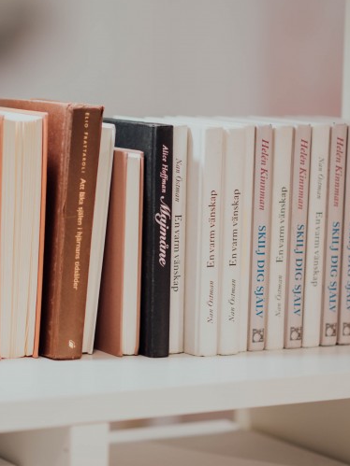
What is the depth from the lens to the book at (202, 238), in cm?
175.7
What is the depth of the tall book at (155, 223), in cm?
176.0
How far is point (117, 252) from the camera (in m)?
1.756
